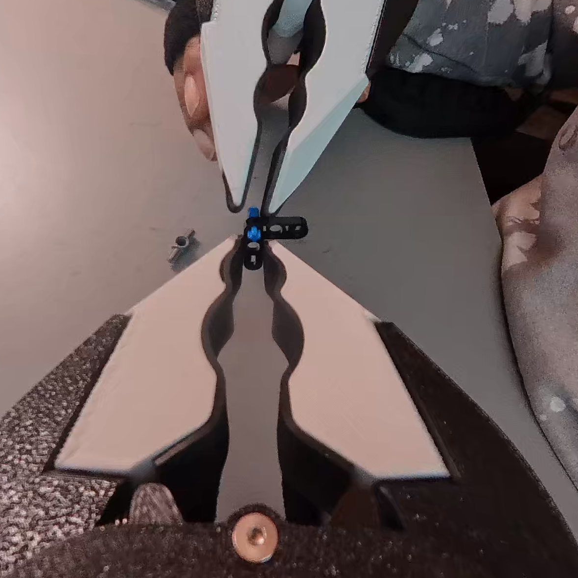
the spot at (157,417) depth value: 7.0 cm
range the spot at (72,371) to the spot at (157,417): 2.3 cm
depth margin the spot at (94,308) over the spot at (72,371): 10.0 cm
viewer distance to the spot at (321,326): 9.5 cm
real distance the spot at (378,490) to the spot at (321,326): 3.9 cm
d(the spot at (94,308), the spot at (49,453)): 12.7 cm
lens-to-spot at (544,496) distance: 6.5 cm
